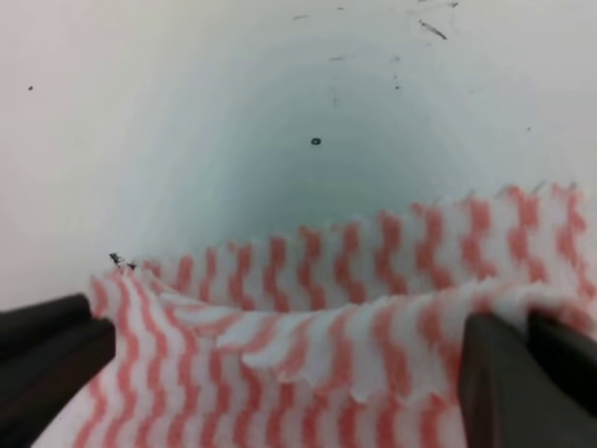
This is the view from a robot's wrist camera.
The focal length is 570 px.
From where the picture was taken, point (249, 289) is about 22 centimetres away.
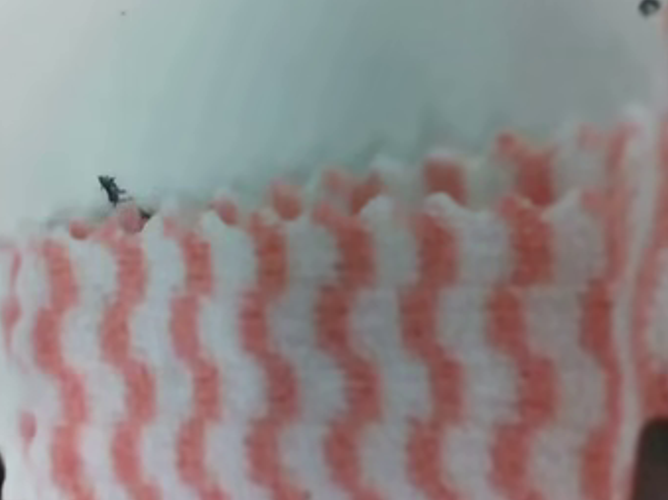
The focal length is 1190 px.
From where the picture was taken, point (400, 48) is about 21 centimetres away.
